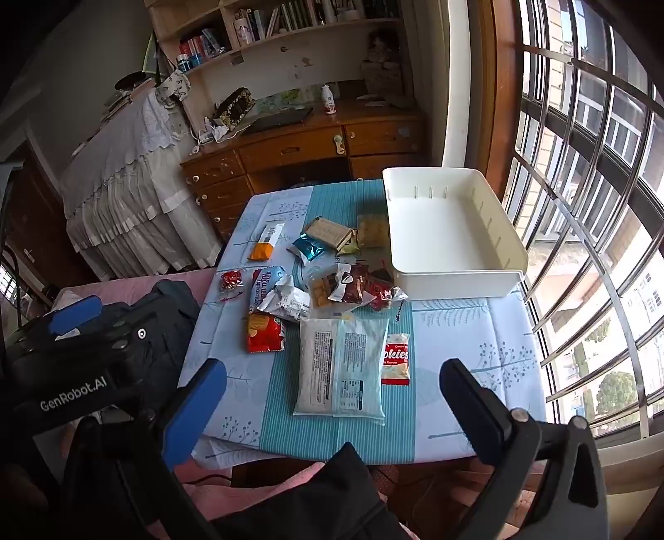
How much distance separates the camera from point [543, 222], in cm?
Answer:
About 54.7 centimetres from the camera.
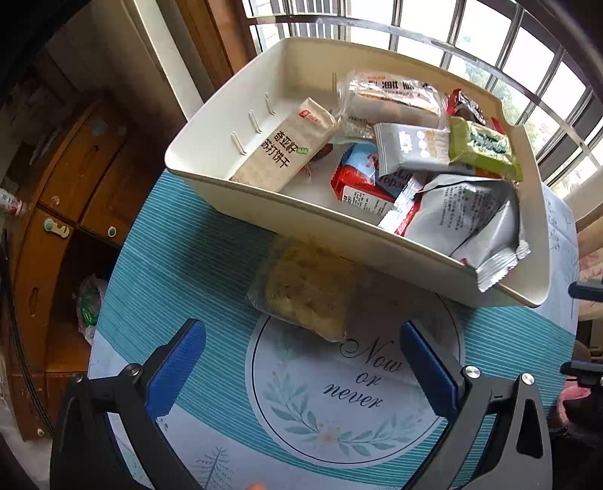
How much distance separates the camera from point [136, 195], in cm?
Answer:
About 59.5 centimetres from the camera.
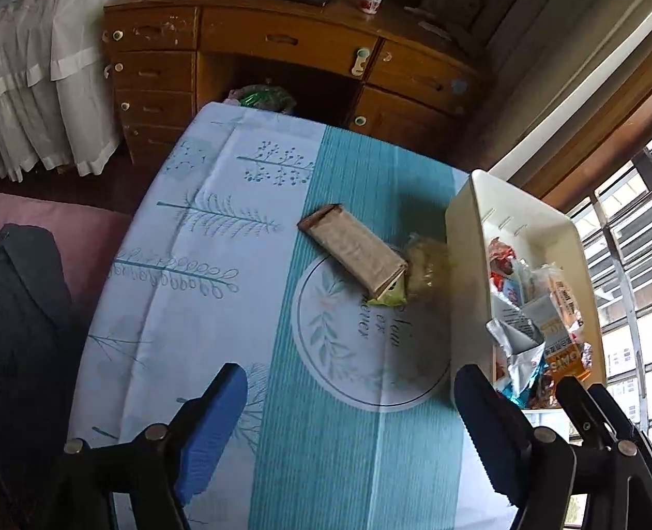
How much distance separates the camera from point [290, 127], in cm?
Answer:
About 46.4 centimetres from the camera.
